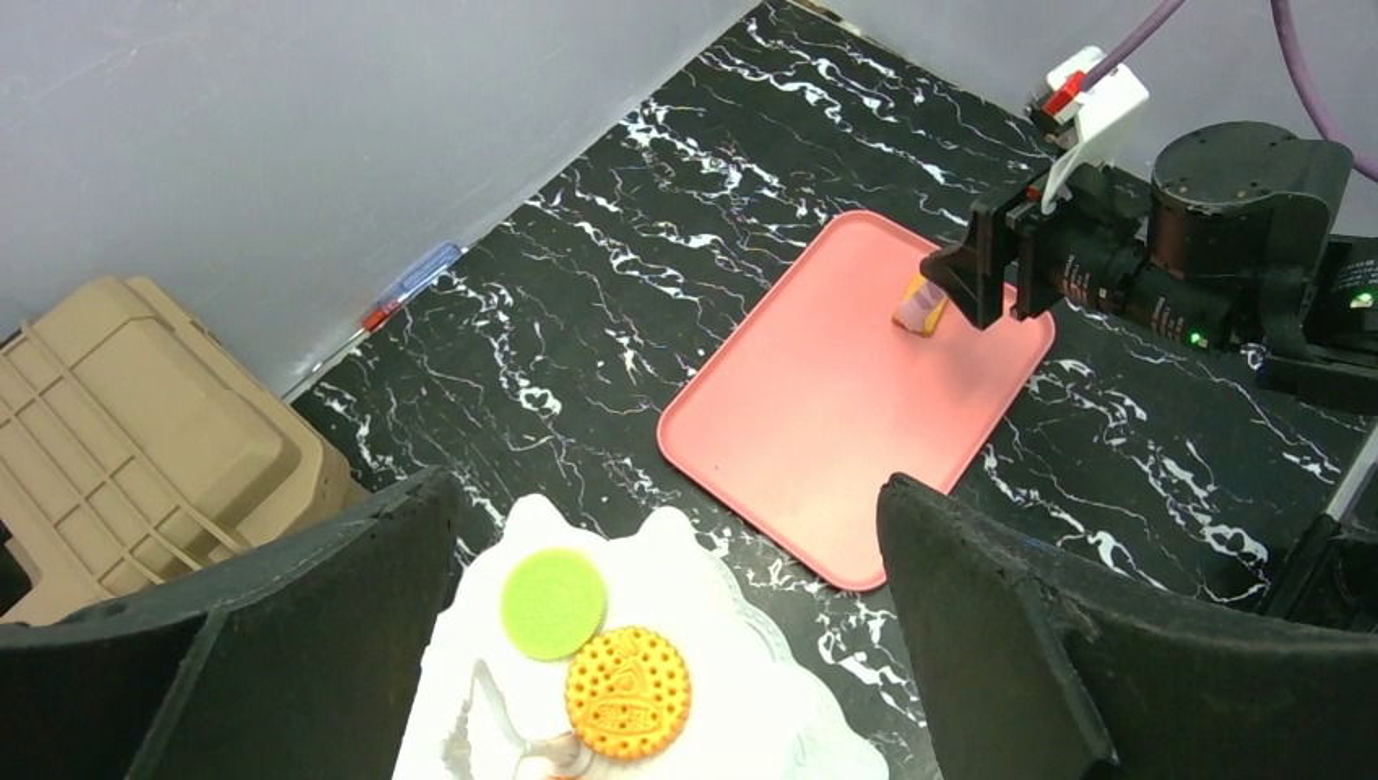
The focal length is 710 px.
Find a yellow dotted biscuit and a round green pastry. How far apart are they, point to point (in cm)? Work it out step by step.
Yellow dotted biscuit: pixel (629, 675), depth ~ 27.0 cm
Round green pastry: pixel (553, 592), depth ~ 28.6 cm
Offset across the image ~ 4.2 cm
Depth offset = 28.6 - 27.0 = 1.6 cm
Straight-line distance = sqrt(offset across the image**2 + depth offset**2) = sqrt(4.2**2 + 1.6**2) = 4.5 cm
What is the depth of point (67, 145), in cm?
44.2
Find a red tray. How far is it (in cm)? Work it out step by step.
Pixel: (829, 402)
Edge pixels: (751, 313), (964, 468)
Size in the image = sqrt((964 - 751)**2 + (468 - 313)**2) = 263 px
Actual size ~ 22.1 cm
Distance = focal length * actual size / size in the image = 710 * 22.1 / 263 = 59.7 cm
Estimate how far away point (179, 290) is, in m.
0.541
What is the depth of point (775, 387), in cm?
60.1
